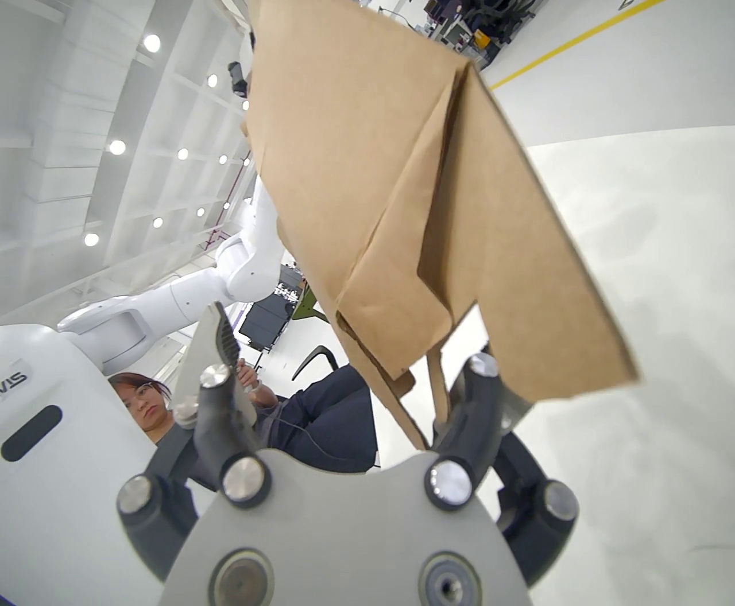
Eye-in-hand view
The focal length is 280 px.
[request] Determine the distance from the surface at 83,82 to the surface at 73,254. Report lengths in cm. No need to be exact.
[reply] 246
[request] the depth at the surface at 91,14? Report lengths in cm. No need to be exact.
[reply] 260
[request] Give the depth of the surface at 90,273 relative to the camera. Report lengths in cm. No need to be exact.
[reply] 435
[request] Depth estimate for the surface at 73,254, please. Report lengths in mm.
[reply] 3909
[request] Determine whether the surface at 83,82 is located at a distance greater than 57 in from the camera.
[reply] Yep.
